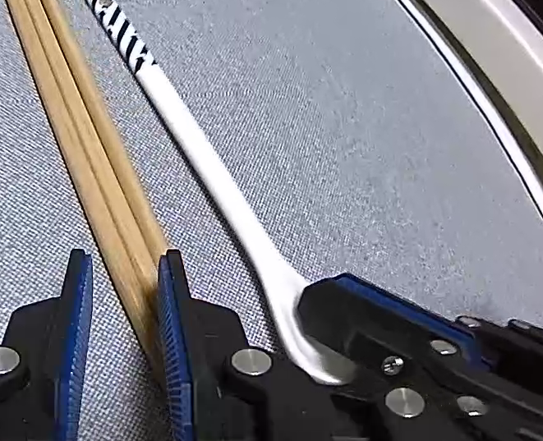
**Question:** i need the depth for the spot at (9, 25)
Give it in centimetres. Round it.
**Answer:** 16 centimetres.

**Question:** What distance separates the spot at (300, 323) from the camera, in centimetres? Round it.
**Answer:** 16 centimetres.

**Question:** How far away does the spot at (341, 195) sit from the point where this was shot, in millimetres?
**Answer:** 207 millimetres.

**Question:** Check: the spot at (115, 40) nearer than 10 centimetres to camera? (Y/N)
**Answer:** N.

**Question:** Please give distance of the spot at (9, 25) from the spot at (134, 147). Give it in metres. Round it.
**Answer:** 0.07 metres.

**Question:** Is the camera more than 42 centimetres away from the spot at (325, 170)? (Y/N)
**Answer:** N.

